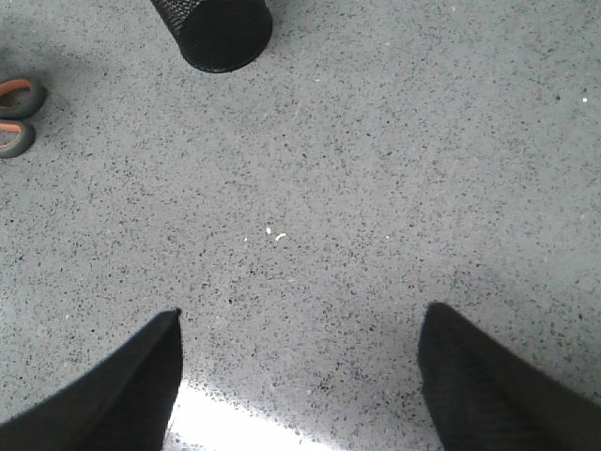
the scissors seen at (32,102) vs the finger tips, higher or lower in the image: higher
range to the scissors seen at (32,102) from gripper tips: 39 centimetres
